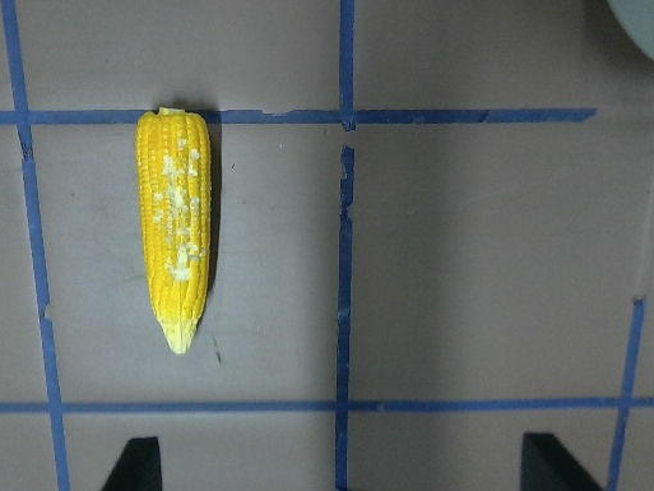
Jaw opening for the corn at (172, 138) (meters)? Roughly 0.047 meters.
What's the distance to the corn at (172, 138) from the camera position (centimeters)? Roughly 39.5 centimeters.
